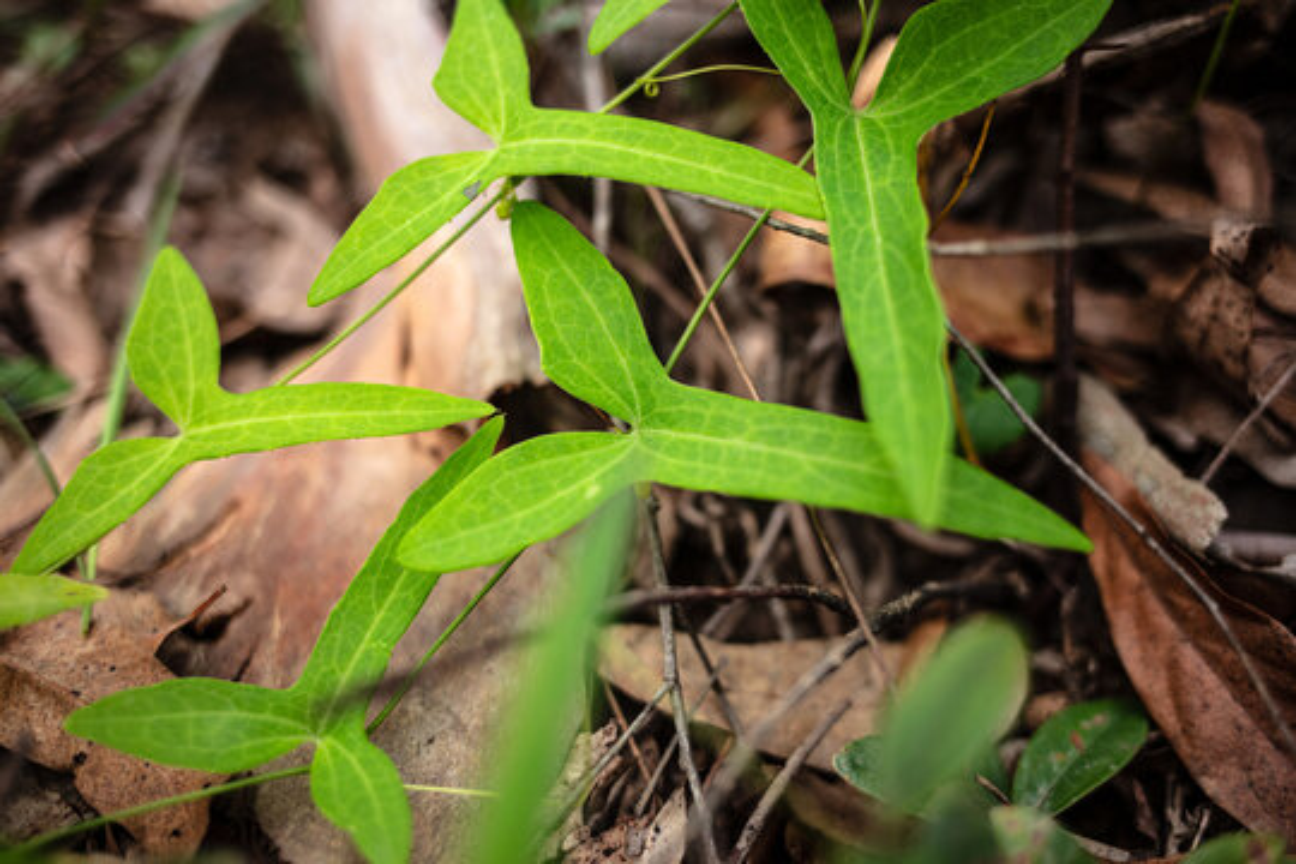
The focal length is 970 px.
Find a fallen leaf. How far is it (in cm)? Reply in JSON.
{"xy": [1198, 666], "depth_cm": 13.7}
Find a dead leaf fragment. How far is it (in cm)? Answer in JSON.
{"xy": [762, 682], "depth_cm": 15.5}
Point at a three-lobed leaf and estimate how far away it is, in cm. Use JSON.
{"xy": [668, 433], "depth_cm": 12.1}
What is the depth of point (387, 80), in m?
0.219
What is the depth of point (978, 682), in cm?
9.5
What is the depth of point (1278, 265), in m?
0.156
